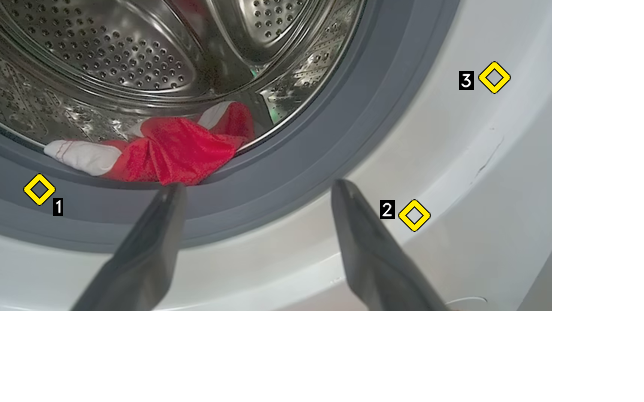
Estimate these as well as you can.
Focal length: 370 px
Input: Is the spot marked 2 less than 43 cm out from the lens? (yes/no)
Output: Yes
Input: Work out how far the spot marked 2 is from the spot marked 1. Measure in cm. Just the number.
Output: 26.7
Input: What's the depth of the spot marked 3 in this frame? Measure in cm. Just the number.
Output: 23.0
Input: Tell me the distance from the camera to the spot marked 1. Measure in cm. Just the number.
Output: 23.6
